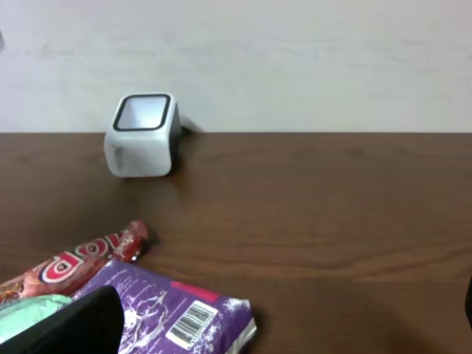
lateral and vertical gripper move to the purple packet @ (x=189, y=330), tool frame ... left by 59 millimeters / down by 94 millimeters
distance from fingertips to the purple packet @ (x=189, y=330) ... 135 millimeters
